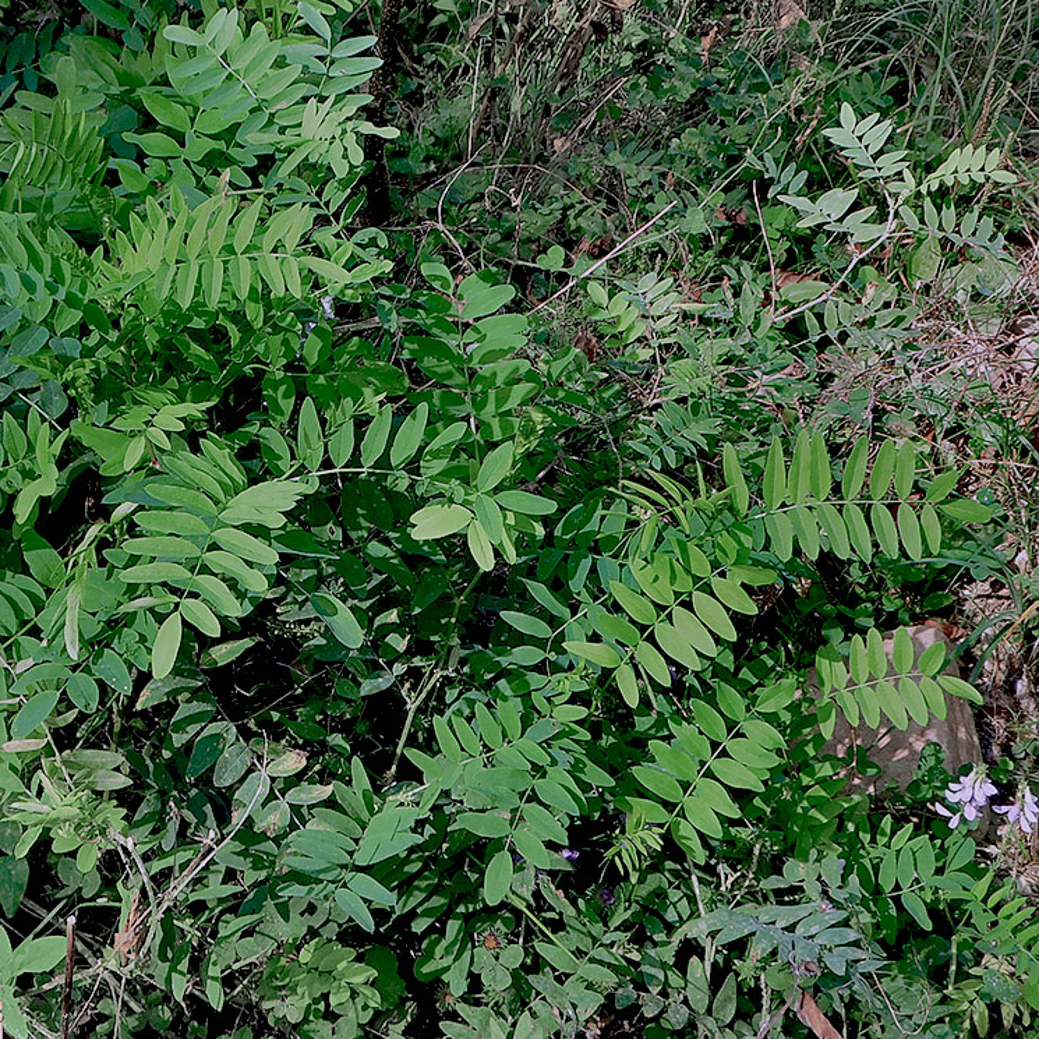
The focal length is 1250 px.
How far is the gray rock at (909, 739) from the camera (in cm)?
232.4
